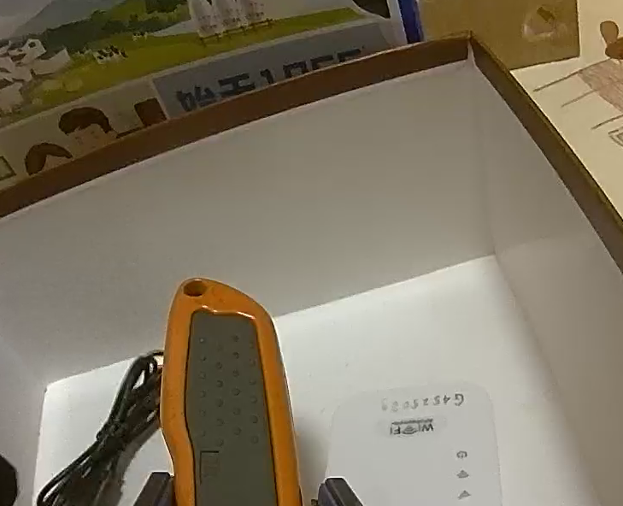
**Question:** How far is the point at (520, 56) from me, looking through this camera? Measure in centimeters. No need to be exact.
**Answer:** Depth: 40 centimeters.

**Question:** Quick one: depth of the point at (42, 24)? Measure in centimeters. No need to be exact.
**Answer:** Close to 22 centimeters.

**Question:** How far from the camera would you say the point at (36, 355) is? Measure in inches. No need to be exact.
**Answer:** About 12 inches from the camera.

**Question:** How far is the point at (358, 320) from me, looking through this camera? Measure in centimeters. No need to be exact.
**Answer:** About 29 centimeters.

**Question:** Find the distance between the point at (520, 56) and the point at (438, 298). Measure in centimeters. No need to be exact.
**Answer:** About 20 centimeters, straight-line.

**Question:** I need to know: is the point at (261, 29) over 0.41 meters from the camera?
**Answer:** No

